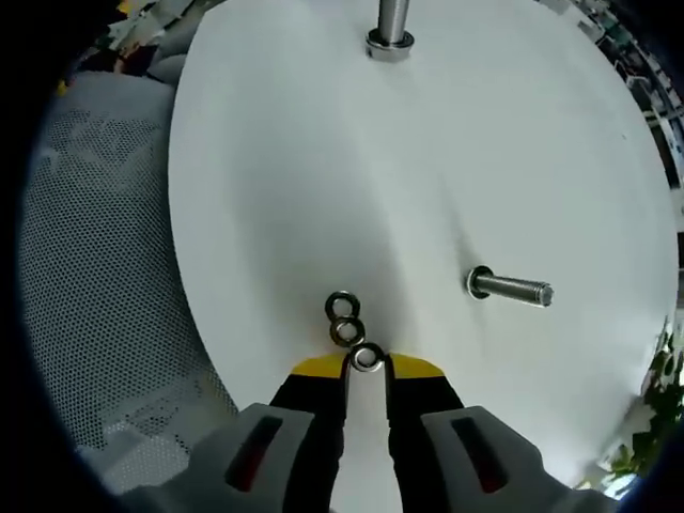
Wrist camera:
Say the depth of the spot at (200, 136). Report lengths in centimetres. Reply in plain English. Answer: 12.4 cm or so.
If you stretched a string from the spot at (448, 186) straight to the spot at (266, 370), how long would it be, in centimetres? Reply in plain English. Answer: approx 15.8 cm
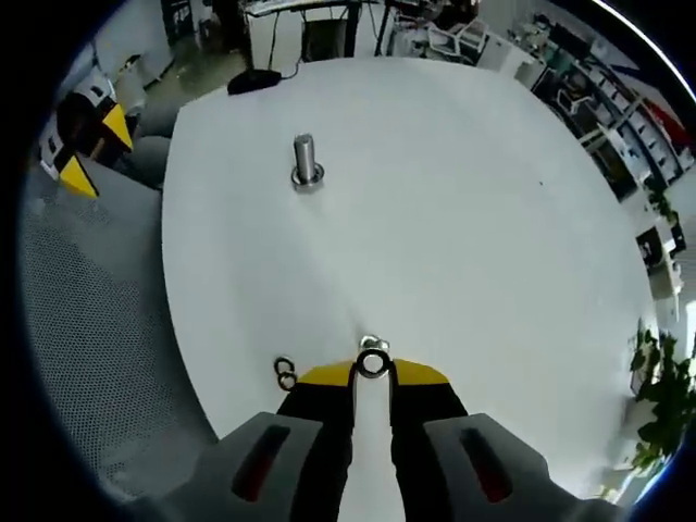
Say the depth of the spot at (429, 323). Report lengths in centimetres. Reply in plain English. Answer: 20.7 cm or so.
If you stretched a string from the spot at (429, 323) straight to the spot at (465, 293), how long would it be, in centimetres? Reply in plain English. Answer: approx 5.4 cm
